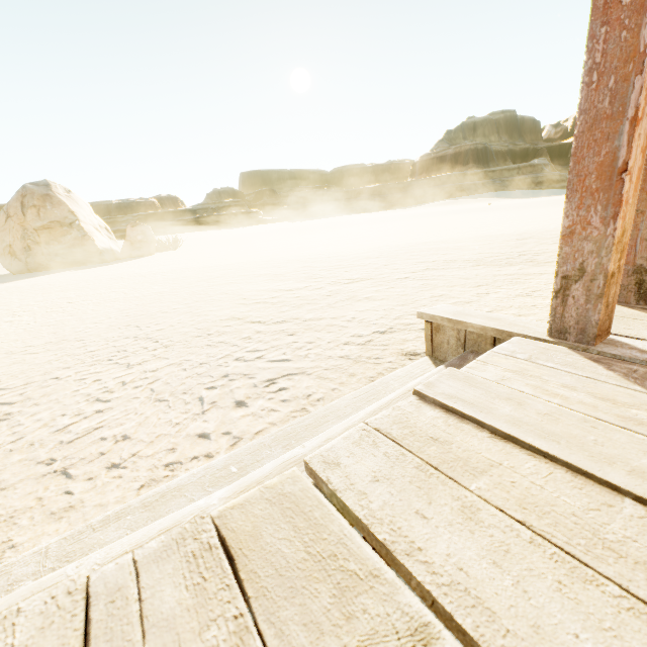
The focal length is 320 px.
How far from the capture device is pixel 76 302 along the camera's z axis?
5.96m

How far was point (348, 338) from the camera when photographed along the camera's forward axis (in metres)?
2.87

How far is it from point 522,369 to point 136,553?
4.21 feet

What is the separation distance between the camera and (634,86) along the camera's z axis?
104 cm

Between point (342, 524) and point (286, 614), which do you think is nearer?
point (286, 614)

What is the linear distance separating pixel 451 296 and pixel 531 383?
283cm

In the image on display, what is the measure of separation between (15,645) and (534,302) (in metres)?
3.86

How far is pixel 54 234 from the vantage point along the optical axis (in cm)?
1445

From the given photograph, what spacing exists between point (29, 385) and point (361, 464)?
9.96 ft

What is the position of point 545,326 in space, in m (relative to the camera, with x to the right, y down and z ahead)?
(1.08, 0.01, 1.58)

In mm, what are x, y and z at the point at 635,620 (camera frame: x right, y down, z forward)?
(465, 443, 483)

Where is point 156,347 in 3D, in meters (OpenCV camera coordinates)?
(-1.64, 0.23, 3.17)

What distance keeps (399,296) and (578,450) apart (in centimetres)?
330

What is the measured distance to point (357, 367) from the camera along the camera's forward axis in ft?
7.58

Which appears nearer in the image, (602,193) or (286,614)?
(286,614)

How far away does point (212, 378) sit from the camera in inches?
93.8

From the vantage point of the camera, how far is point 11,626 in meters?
0.56

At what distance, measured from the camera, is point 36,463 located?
1.66 meters

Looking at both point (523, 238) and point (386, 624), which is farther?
point (523, 238)

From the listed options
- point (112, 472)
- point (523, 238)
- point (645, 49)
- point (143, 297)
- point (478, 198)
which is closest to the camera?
point (645, 49)

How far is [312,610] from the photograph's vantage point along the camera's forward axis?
0.55 metres

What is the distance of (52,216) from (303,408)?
18.3 meters

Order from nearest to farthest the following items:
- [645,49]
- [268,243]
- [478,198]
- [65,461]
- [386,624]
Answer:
[386,624], [645,49], [65,461], [268,243], [478,198]
